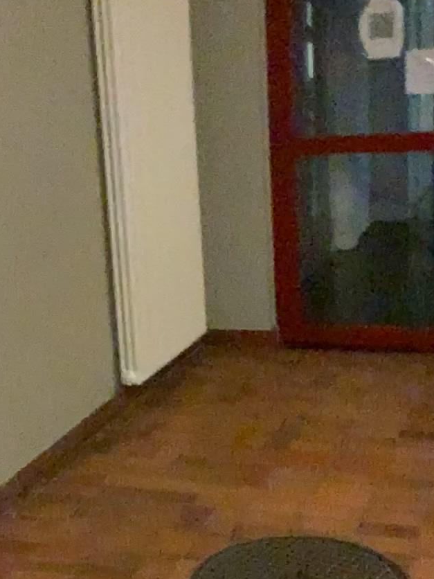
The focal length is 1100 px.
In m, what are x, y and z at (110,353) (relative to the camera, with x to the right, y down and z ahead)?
(-0.47, 0.28, 4.85)

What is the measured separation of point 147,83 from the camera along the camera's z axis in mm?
4939

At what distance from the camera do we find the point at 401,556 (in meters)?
3.48

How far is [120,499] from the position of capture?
4002 mm

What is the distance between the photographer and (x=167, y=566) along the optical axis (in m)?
3.47

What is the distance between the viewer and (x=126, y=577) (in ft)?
11.2

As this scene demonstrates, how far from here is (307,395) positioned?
4.99 metres

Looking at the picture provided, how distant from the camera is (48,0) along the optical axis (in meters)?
4.36

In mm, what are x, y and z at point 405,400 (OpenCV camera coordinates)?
(825, 487, 4881)

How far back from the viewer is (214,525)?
3768 mm

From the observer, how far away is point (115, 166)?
4.74 metres
